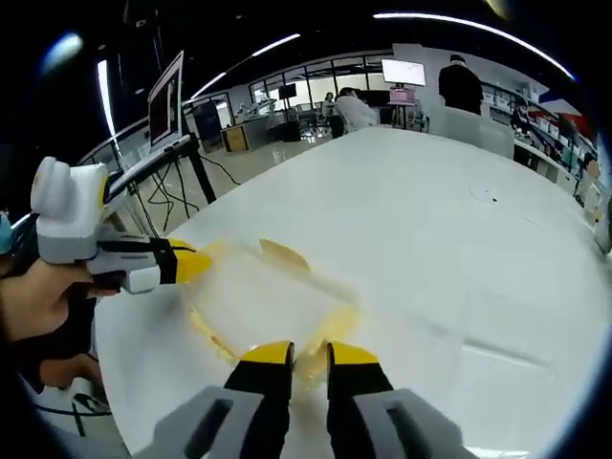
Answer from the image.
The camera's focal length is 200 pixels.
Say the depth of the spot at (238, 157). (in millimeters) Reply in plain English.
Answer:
Seen from the camera, the spot at (238, 157) lies at a depth of 3756mm.
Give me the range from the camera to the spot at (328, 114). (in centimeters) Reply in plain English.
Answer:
Seen from the camera, the spot at (328, 114) lies at a depth of 382cm.
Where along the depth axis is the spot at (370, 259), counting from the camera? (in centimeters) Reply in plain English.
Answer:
The range from the camera to the spot at (370, 259) is 20cm.
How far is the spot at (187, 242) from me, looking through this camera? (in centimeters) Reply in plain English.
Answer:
The z-distance from the camera to the spot at (187, 242) is 28cm.
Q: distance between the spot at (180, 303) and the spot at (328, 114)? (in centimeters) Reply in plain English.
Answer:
The spot at (328, 114) lies at a distance from the spot at (180, 303) of about 476cm.
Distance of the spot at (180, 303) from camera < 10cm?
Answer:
no
